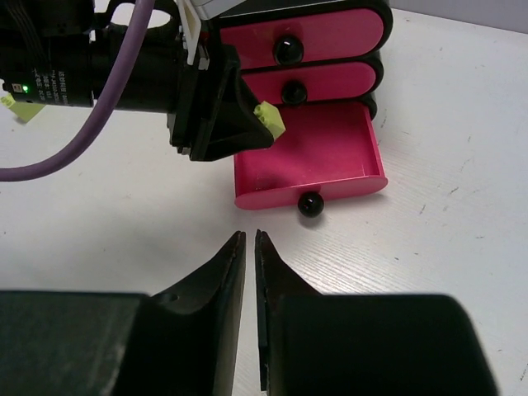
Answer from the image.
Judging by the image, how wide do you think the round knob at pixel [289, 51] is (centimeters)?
2.7 centimeters
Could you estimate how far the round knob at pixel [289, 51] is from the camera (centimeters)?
30.2 centimeters
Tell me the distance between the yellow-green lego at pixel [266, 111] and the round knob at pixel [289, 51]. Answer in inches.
2.3 inches
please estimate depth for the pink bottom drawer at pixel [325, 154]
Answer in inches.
16.6 inches
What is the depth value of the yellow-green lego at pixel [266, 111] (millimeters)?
312 millimeters
